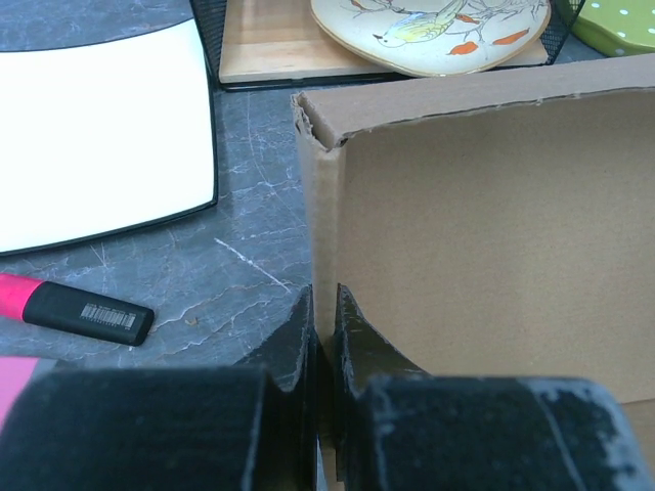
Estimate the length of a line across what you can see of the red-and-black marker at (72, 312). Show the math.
Actual size ≈ 2.5 cm
Edge pixels: (68, 331), (78, 289)
Apparent size = √((78 - 68)² + (331 - 289)²) = 43 px
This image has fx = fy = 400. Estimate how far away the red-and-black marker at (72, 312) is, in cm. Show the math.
Distance = focal length × actual size / apparent size = 400 × 2.5 / 43 = 23.3 cm
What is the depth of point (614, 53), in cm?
35.3
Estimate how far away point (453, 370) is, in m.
0.191
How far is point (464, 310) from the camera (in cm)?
18.1
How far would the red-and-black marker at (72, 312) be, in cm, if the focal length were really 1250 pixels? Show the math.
Distance = focal length × actual size / apparent size = 1250 × 2.5 / 43 = 72.7 cm
